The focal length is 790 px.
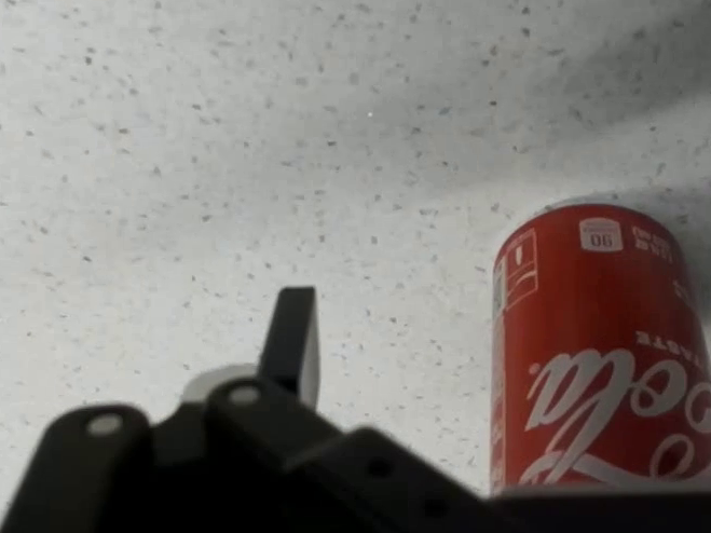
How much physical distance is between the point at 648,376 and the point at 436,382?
12.4cm

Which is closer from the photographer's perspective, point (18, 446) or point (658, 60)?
point (658, 60)

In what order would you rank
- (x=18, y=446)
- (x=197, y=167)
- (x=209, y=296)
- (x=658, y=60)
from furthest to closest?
1. (x=18, y=446)
2. (x=209, y=296)
3. (x=197, y=167)
4. (x=658, y=60)

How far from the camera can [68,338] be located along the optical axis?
1.013 feet

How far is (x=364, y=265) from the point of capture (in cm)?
25.8

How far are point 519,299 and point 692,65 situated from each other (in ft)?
0.243

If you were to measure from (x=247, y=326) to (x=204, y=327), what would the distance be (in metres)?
0.017

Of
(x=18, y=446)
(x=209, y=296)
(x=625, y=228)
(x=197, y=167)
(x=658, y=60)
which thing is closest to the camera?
(x=658, y=60)

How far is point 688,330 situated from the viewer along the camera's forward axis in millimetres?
195

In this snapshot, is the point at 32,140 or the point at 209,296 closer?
the point at 32,140

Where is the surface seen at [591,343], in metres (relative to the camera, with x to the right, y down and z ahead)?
(0.056, 0.018, 0.187)

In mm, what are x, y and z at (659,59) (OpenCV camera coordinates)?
(76, -52, 192)

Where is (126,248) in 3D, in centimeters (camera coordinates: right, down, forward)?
(-7.7, -0.6, 26.9)

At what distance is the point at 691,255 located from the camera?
234 millimetres

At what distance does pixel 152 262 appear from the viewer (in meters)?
0.271

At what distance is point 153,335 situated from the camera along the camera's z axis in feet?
0.981

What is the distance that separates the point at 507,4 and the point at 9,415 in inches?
11.13

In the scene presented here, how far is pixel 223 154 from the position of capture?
234 millimetres

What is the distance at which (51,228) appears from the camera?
0.877 ft

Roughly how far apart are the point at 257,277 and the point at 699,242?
0.141 m

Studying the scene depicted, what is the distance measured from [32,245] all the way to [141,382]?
77 mm

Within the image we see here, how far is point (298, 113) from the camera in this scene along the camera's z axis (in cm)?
22.0

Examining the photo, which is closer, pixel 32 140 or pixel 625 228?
pixel 625 228
